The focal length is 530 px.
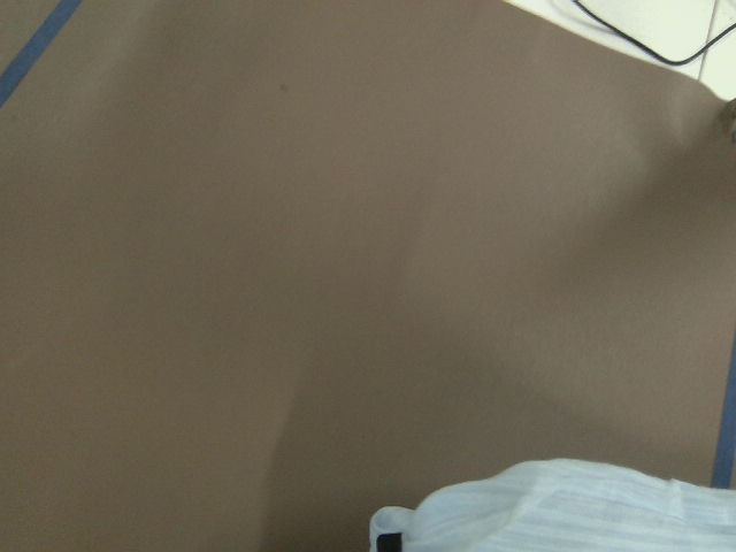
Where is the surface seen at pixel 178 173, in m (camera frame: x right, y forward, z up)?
(-0.095, 0.267, 0.053)

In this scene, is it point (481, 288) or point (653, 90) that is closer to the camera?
point (481, 288)

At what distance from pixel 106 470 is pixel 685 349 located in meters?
0.285

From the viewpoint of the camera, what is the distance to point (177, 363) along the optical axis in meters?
0.236

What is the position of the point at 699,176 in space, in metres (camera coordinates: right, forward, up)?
(0.202, 0.325, 0.063)

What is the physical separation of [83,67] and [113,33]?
0.026 m

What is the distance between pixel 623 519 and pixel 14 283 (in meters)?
0.271

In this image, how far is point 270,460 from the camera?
22.8cm

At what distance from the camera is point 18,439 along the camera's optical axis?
21.5 centimetres

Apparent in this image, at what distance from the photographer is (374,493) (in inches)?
9.09

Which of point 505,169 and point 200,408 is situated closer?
point 200,408

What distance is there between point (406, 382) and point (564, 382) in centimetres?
7.9

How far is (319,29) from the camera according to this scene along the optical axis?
1.027 feet

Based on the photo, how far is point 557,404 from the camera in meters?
0.258

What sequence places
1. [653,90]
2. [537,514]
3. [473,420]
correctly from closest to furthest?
[537,514]
[473,420]
[653,90]

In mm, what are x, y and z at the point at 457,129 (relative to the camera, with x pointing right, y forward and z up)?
(51, 306, 86)

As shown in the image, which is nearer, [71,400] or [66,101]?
[71,400]

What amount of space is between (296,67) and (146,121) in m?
0.087

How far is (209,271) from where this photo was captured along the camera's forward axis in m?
0.253

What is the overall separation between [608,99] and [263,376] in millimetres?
269

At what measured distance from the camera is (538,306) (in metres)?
0.276

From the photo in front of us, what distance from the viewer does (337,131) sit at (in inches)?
11.47

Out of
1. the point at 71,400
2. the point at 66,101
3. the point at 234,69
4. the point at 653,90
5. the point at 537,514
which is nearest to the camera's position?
the point at 537,514
